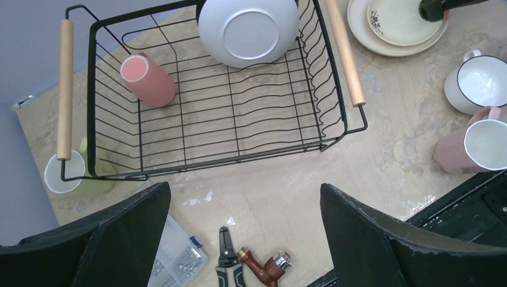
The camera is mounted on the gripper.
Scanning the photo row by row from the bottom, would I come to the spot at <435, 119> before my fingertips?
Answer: no
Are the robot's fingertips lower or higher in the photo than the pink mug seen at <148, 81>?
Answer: lower
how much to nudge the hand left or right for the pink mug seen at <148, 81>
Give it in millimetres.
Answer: left: 202 millimetres
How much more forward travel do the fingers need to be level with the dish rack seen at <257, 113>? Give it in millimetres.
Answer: roughly 353 millimetres
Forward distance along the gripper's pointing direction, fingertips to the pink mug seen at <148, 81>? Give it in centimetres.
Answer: roughly 34 centimetres
